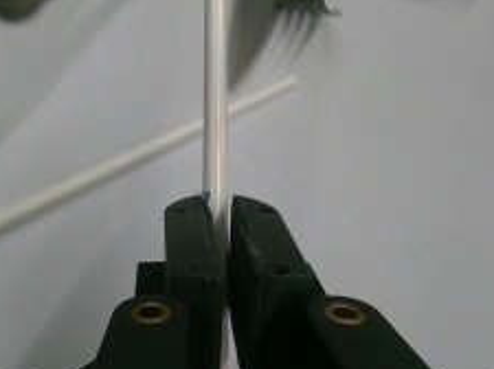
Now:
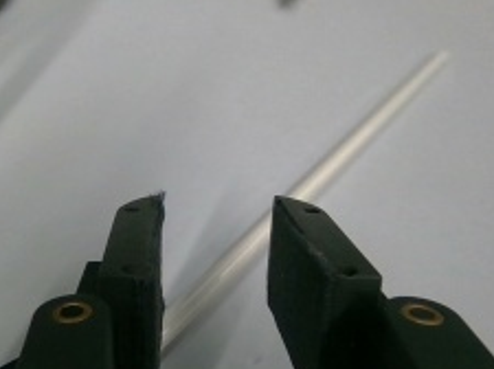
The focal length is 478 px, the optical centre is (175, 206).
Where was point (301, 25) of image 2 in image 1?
[236, 110]
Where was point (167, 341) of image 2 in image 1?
out of view
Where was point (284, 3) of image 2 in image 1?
[223, 89]
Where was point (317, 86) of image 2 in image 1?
[244, 166]
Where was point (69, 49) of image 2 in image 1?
[29, 119]
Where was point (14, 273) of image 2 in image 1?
out of view
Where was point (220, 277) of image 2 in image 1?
hidden
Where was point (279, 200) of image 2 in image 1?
on the gripper
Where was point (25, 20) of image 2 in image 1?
out of view
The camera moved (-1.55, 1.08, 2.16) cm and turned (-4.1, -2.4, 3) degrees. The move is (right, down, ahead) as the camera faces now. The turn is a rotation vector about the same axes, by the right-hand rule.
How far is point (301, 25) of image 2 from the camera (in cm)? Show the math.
Match in image 1: (236, 110)
Lens distortion: small
With the camera's turn undone = (236, 110) rotated by (4.1, 2.4, -3) degrees = (252, 69)
Shift in x = 252 - 301 = -49 px
Pixels from centre = 252 - 175 = 77 px
Depth = (focal length × move right - pixels from centre × move ahead) / shift = (478 × (-1.55) - 77 × 2.16) / (-49) = (-740.9 - 166.32) / (-49) = -907.22 / (-49) = 18.5 cm
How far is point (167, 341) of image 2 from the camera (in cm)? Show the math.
Match in image 1: out of view, so can't triangulate
Depth by eye ≈ 13.2 cm
